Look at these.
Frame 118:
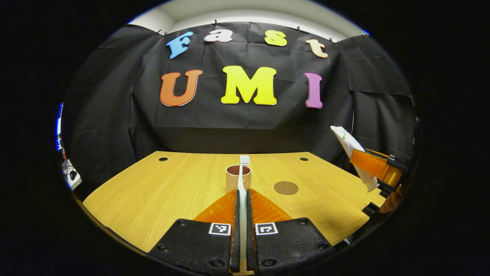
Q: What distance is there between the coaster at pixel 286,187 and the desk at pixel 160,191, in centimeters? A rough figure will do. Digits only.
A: 42
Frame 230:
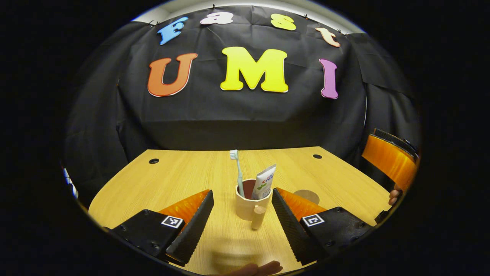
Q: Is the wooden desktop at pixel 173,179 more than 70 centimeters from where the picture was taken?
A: no
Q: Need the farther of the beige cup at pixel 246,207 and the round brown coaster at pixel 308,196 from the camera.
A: round brown coaster
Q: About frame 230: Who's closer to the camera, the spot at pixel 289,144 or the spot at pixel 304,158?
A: spot at pixel 304,158
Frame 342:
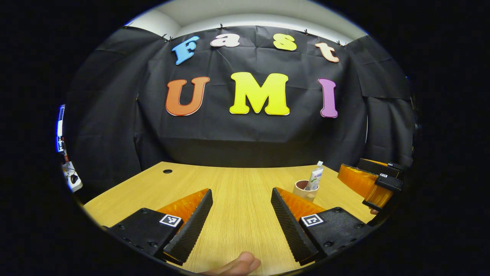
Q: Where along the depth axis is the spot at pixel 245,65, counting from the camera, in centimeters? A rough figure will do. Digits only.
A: 53
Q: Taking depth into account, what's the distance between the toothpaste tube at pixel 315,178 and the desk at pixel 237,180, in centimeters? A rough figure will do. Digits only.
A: 35
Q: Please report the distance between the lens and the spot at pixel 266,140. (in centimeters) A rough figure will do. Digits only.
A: 63
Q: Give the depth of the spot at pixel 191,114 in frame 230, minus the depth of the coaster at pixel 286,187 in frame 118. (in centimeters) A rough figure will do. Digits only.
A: 16
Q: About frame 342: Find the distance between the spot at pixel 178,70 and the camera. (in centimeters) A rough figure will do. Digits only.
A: 52
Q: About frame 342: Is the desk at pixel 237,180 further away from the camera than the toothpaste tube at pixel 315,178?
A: yes
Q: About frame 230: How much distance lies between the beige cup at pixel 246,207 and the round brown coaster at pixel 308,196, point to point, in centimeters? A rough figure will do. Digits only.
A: 20
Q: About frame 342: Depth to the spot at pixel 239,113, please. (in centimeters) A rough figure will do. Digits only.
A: 60
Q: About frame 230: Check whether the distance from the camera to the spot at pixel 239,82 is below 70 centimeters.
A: yes
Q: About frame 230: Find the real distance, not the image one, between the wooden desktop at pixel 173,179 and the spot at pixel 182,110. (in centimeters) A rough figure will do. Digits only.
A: 36
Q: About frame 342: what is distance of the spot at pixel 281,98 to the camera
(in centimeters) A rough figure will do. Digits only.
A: 59
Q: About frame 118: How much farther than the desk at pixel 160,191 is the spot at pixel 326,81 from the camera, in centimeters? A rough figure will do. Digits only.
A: 36
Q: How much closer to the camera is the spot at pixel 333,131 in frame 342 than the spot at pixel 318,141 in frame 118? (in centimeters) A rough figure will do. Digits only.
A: 10
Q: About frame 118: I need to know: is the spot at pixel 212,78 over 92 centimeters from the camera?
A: no
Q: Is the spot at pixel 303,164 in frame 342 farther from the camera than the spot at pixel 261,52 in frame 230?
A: yes
